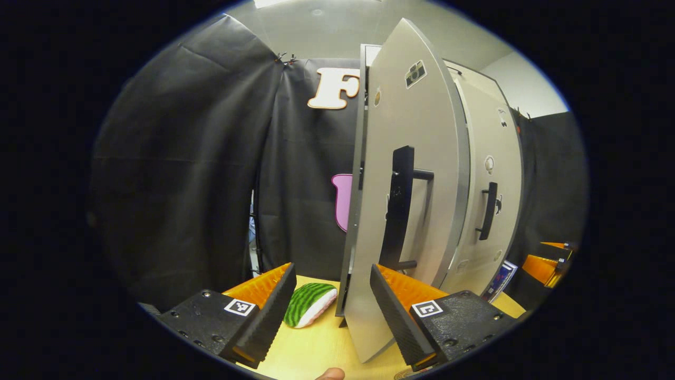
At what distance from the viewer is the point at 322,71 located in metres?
0.648

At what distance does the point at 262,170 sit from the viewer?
0.679 metres

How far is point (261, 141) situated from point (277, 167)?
15.2cm

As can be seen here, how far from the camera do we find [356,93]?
0.642 metres

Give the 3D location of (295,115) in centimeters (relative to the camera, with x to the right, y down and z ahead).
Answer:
(-19.7, -41.6, 70.6)

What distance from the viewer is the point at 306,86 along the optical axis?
2.226ft

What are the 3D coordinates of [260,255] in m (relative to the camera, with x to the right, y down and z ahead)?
(-0.391, 0.361, 0.740)

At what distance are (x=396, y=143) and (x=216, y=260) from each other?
672 millimetres

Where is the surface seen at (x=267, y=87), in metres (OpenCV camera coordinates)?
(-0.323, -0.550, 0.584)

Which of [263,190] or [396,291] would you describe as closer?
[396,291]

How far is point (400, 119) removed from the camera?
20.5 cm

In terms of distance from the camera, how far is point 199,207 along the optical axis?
0.383m

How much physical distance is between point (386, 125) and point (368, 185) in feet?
0.431

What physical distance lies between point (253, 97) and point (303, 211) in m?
0.619

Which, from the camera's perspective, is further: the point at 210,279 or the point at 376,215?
the point at 210,279

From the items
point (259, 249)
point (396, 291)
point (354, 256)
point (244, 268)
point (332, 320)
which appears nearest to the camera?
point (396, 291)

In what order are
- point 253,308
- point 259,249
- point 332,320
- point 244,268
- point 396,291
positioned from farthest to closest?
1. point 259,249
2. point 244,268
3. point 332,320
4. point 396,291
5. point 253,308

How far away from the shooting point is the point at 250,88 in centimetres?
49.1

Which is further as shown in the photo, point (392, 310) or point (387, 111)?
point (387, 111)

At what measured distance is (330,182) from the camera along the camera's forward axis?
0.744 meters

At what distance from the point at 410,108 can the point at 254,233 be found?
2.651 feet

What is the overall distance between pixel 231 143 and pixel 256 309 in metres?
0.596

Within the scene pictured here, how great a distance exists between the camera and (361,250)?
0.325 metres
